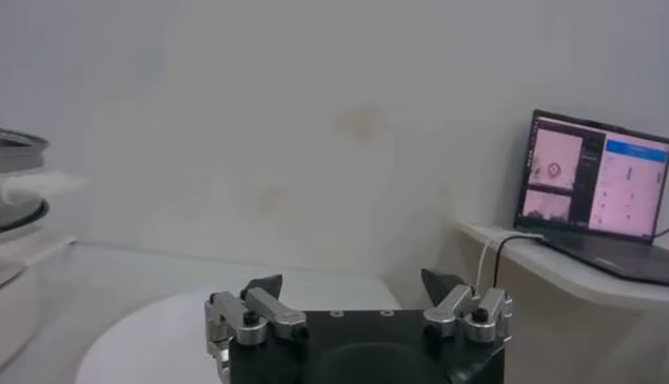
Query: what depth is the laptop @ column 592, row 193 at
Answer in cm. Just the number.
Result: 75.0
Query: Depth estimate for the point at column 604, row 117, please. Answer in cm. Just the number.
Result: 78.2
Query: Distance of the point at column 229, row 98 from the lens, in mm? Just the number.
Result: 663
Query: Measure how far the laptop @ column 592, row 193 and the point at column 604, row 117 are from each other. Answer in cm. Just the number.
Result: 18.2
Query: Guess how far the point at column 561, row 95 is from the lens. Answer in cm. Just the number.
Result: 75.9
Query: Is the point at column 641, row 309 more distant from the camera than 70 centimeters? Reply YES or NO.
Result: NO
